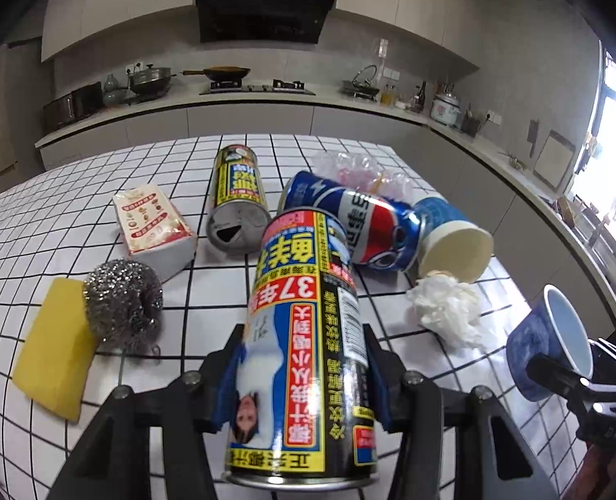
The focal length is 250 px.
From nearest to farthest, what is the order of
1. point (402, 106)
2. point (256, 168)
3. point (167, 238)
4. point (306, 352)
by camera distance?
point (306, 352)
point (167, 238)
point (256, 168)
point (402, 106)

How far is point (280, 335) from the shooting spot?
0.085 meters

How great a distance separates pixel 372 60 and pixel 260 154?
2045 mm

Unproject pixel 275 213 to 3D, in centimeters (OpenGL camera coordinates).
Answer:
(-3.4, 3.9, -26.3)

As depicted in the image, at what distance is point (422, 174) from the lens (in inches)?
68.07

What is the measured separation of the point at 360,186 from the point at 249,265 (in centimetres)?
13.7

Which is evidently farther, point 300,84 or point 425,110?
point 425,110

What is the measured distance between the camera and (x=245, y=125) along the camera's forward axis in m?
1.389

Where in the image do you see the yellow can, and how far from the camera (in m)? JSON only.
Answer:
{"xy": [304, 347], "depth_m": 0.081}

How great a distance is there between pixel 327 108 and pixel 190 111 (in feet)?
2.786

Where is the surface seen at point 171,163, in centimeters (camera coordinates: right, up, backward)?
(-21.6, 14.2, -34.2)

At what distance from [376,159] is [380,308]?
13.53 inches

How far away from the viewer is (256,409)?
0.218ft

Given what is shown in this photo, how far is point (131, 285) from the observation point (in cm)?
11.6

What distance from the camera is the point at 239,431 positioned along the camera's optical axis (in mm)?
62

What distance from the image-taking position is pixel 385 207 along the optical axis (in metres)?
0.181

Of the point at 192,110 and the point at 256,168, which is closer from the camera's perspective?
the point at 256,168

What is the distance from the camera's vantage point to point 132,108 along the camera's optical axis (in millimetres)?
1110
